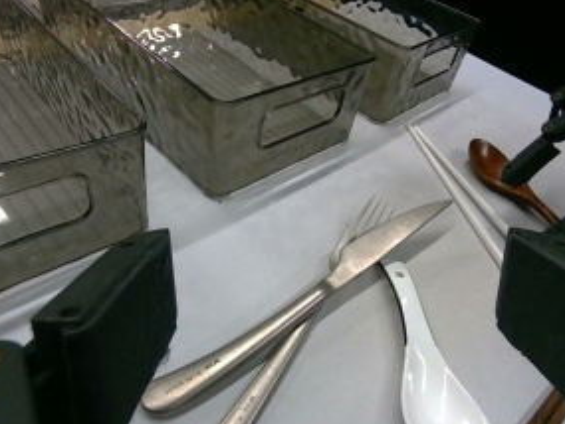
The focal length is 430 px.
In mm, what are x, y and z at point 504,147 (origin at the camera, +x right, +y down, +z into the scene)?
(220, -64, 415)

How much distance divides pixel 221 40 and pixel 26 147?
237 millimetres

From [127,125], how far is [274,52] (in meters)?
0.205

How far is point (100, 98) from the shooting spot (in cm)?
25.6

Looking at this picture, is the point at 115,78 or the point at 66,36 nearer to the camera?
the point at 115,78

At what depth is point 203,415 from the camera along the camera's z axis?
19.7cm

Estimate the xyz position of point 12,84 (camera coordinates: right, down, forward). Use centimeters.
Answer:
(-21.8, -10.3, 36.0)

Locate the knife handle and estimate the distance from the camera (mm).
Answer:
(211, 365), 211 mm

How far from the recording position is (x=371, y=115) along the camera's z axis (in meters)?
0.410

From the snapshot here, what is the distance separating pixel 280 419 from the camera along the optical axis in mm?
201

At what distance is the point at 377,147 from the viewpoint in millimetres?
380

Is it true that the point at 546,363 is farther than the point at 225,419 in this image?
No

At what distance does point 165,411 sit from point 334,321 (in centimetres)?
10.0

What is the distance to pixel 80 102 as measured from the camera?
0.286 m

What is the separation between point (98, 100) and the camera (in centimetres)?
26.0

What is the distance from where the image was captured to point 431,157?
38.2 centimetres

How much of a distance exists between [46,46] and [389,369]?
30.0 cm

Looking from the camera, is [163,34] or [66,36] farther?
[163,34]
